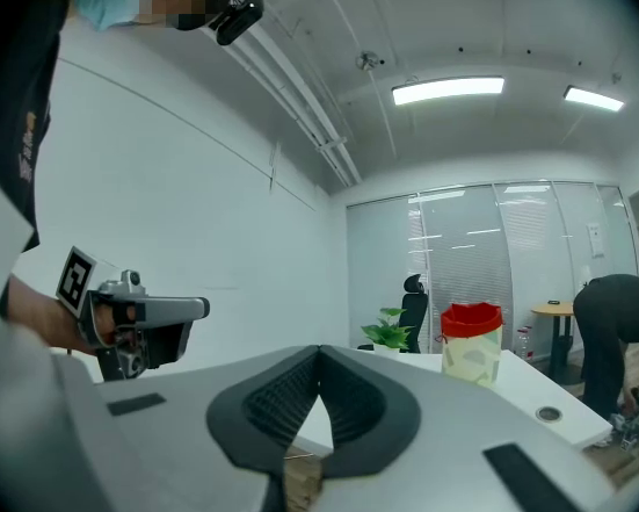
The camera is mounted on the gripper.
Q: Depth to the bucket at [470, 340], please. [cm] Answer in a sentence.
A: Seen from the camera, the bucket at [470, 340] lies at a depth of 33.7 centimetres.
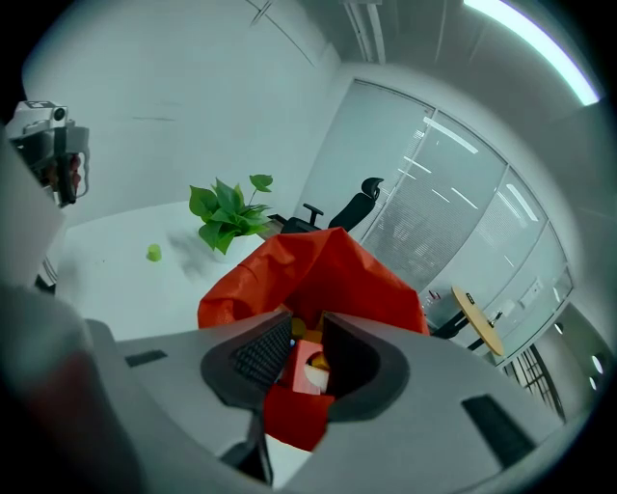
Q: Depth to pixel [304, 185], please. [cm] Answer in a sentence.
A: Seen from the camera, pixel [304, 185] lies at a depth of 204.9 centimetres.
